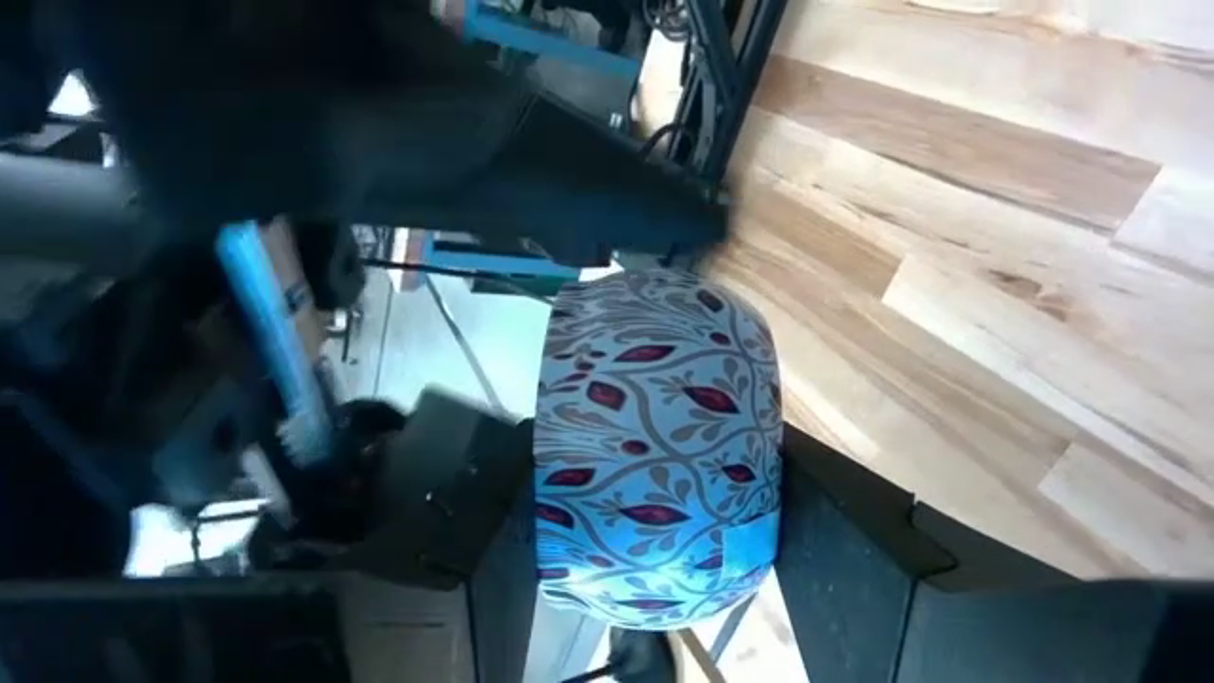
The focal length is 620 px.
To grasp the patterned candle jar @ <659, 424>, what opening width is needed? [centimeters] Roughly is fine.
Around 3 centimeters, I'd say.
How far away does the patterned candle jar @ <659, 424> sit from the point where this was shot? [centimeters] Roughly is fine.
I'd say 9 centimeters.
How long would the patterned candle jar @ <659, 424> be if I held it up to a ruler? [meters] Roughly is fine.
Probably 0.06 meters.
